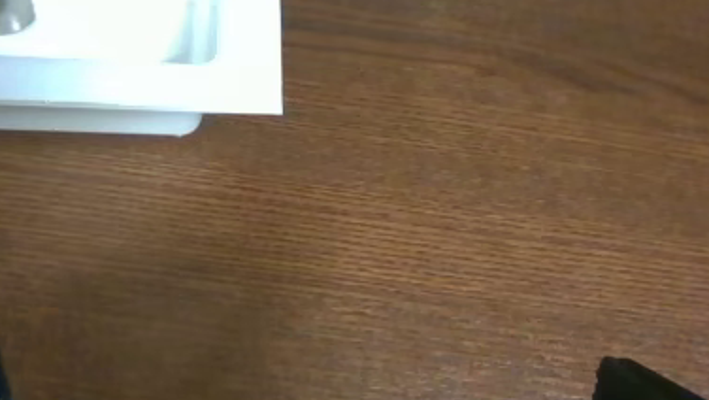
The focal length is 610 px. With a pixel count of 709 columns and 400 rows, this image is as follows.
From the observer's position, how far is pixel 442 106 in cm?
24.7

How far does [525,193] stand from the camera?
23.6cm

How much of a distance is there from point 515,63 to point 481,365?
13.0cm

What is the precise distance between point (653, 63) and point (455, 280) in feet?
0.48

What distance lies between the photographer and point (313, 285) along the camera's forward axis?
0.20 meters

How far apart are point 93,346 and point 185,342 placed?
0.03 meters

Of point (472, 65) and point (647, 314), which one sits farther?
point (472, 65)

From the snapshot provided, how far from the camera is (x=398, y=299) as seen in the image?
8.16 inches

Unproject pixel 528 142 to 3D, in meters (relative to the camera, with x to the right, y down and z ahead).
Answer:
(0.068, -0.023, 0.247)

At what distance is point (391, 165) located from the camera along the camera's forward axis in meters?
0.23

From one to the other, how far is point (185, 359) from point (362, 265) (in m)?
0.07

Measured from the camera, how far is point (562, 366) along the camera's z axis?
0.681 ft

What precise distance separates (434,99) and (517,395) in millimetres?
114

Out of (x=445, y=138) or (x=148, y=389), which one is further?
(x=445, y=138)

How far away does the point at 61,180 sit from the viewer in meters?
0.20

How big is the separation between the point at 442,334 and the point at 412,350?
12 mm

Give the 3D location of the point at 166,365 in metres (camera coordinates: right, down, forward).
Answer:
(-0.057, 0.050, 0.183)

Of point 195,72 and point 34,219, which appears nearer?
point 195,72

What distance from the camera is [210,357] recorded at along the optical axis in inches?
7.36

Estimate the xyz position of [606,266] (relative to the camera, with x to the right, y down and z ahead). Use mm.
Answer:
(88, 23, 228)

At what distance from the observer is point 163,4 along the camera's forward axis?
0.795 feet

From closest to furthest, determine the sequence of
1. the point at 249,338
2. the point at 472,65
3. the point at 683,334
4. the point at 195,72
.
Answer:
the point at 195,72, the point at 249,338, the point at 683,334, the point at 472,65

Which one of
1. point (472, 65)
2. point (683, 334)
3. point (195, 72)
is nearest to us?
point (195, 72)
